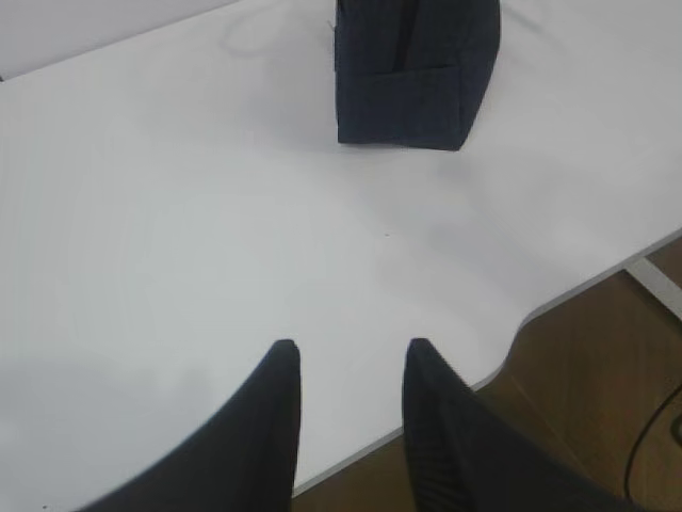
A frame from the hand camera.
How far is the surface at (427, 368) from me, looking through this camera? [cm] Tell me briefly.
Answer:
The range from the camera to the surface at (427, 368) is 10.0 cm.
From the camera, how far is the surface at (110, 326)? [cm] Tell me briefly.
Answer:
Looking through the camera, the surface at (110, 326) is about 42.5 cm away.
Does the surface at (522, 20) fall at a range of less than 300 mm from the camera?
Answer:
nope
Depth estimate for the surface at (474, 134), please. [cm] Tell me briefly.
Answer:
The range from the camera to the surface at (474, 134) is 51.8 cm.
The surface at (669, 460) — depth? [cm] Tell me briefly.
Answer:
Measured from the camera, the surface at (669, 460) is 95.8 cm away.
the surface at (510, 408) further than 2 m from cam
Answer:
nope
